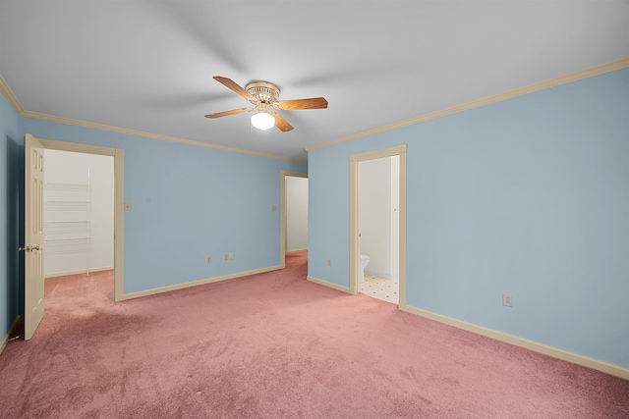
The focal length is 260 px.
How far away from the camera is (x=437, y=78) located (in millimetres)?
2191

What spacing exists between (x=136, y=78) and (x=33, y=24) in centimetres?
66

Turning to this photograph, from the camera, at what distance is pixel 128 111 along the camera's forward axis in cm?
295

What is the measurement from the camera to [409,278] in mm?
3234

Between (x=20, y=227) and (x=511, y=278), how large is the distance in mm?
5254

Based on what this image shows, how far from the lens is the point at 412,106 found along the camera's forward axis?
2.80 metres

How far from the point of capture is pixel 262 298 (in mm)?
3711

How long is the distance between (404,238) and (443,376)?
1570 millimetres

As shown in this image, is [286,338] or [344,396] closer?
[344,396]

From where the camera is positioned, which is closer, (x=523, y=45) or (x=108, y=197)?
(x=523, y=45)

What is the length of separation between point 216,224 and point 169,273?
105cm

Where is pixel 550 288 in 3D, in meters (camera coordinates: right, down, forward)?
(2.06, 0.69, 2.28)

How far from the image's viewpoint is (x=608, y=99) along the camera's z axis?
6.66 ft

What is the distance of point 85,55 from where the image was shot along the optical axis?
187 centimetres

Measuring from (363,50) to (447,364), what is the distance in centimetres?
252

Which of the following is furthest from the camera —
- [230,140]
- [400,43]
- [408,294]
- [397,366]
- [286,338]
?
[230,140]

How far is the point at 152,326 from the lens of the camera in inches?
113

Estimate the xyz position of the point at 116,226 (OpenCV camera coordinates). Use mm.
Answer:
(-2742, 231, 3613)

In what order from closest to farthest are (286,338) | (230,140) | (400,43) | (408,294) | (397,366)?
(400,43) < (397,366) < (286,338) < (408,294) < (230,140)

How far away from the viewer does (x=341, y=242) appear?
4133 mm

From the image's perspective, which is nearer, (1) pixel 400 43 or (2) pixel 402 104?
(1) pixel 400 43

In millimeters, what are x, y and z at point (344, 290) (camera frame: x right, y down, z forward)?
(464, 1263, 4039)

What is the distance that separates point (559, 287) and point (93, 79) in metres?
4.36
